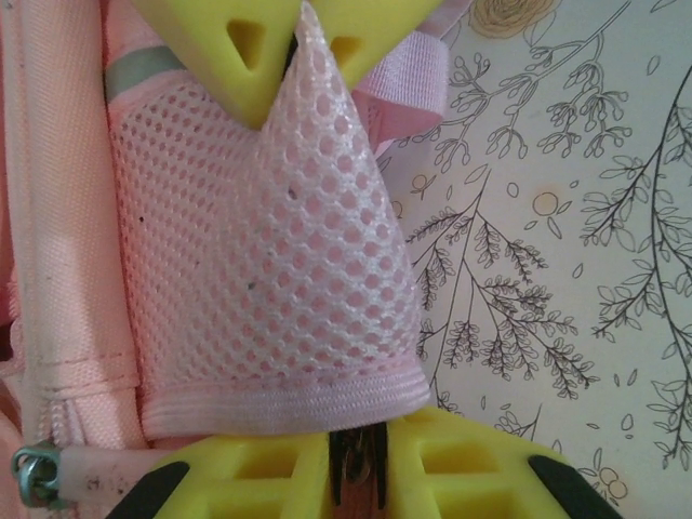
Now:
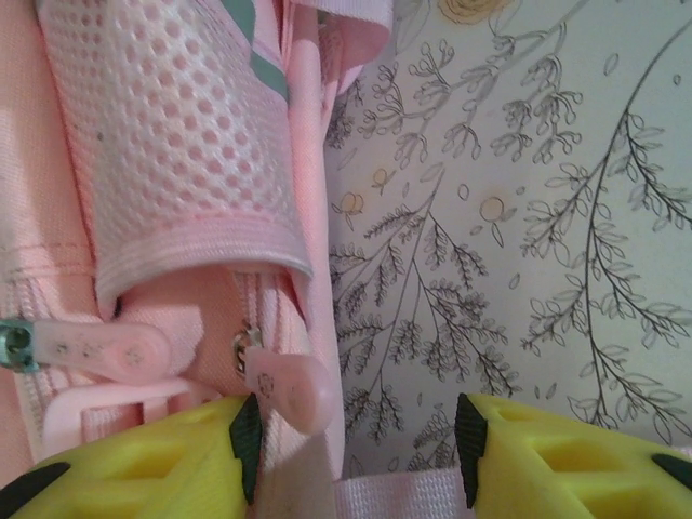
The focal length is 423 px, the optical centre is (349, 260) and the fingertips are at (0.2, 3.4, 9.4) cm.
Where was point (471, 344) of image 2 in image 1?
[537, 338]
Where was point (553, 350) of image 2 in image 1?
[628, 335]
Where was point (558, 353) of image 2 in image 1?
[635, 337]
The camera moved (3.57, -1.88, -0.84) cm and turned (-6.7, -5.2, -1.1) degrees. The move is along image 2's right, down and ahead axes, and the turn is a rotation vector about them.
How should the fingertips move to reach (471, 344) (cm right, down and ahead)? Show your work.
In image 1: (537, 338)
Lens distortion: small
Without the rotation = (537, 338) rotated by (6.7, 5.2, 1.1) degrees = (581, 294)
Shift in x = 581 - 471 = 110 px
Pixels from centre = 581 - 349 = 232 px
Depth = (focal length * move right - pixels from centre * move ahead) / shift = (423 * 3.57 - 232 * (-0.84)) / 110 = (1510.11 - (-194.88)) / 110 = 1704.99 / 110 = 15.5 cm
Right of the camera = (x - centre x) * depth / focal length = (471 - 349) * 15.5 / 423 = 4.5 cm
Down from the camera = (y - centre y) * depth / focal length = (344 - 260) * 15.5 / 423 = 3.1 cm
Offset = (right, down, depth) - fingertips = (4.5, 3.1, 15.5) - (0.2, 3.4, 9.4) = (4.3, -0.3, 6.1) cm
Between the fingers? no
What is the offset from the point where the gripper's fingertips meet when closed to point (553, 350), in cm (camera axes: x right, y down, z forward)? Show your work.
In image 1: (628, 335)
Lens distortion: small
Without the rotation = (628, 335) rotated by (6.7, 5.2, 1.1) degrees = (681, 294)
Shift in x = 681 - 553 = 128 px
Pixels from centre = 681 - 349 = 332 px
Depth = (focal length * move right - pixels from centre * move ahead) / shift = (423 * 3.57 - 332 * (-0.84)) / 128 = (1510.11 - (-278.88)) / 128 = 1788.99 / 128 = 14.0 cm
Right of the camera = (x - centre x) * depth / focal length = (553 - 349) * 14.0 / 423 = 6.8 cm
Down from the camera = (y - centre y) * depth / focal length = (350 - 260) * 14.0 / 423 = 3.0 cm
Offset = (right, down, depth) - fingertips = (6.8, 3.0, 14.0) - (0.2, 3.4, 9.4) = (6.6, -0.4, 4.6) cm
Between the fingers? no
